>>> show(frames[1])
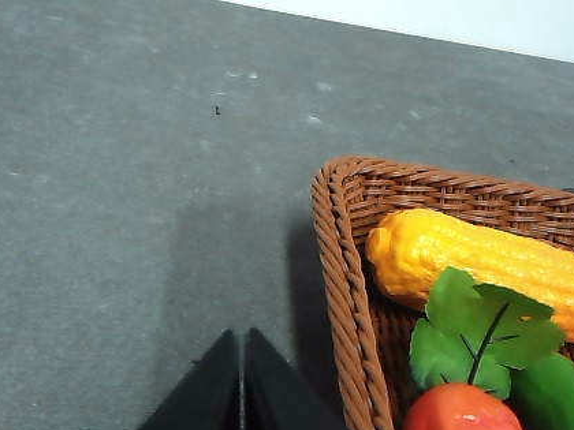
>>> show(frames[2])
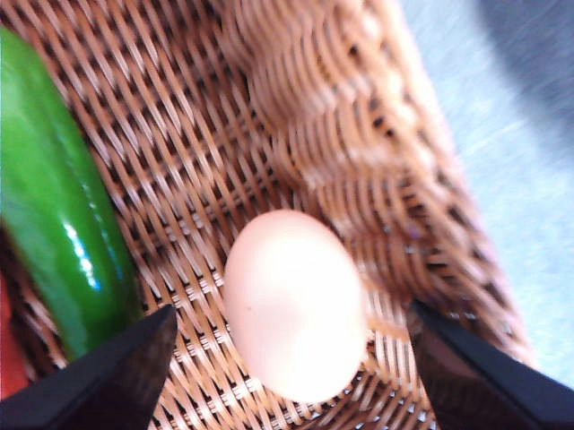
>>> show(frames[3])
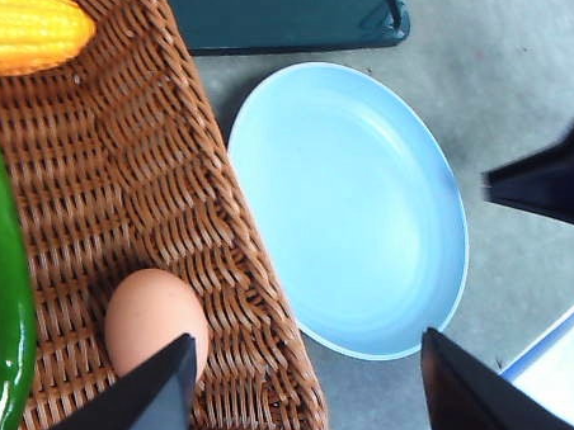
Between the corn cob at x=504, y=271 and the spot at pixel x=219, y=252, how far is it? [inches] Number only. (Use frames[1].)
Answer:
5.7
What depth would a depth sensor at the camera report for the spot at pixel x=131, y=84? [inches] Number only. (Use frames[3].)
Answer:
11.6
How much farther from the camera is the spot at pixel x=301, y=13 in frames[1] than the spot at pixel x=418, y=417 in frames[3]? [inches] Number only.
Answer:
13.6
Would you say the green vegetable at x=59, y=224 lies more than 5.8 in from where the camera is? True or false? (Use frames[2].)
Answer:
False
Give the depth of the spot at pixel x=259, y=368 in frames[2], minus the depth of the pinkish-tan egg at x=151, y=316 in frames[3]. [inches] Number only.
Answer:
-5.2
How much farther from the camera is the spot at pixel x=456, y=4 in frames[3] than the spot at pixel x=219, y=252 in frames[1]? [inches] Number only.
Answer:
8.8
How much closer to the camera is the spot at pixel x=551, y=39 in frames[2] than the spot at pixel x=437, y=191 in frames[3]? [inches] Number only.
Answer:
10.8
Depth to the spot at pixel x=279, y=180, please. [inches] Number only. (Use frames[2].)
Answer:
5.9
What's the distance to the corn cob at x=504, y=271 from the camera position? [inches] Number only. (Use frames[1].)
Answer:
11.2
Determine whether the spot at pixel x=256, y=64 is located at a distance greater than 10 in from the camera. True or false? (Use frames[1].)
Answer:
True
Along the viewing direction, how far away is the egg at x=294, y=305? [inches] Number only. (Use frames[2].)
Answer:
4.7
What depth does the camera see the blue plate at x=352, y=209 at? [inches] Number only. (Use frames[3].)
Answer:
15.9
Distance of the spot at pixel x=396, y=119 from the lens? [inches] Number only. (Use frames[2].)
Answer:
4.0
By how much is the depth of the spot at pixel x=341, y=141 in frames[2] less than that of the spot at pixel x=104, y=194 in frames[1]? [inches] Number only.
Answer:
9.4
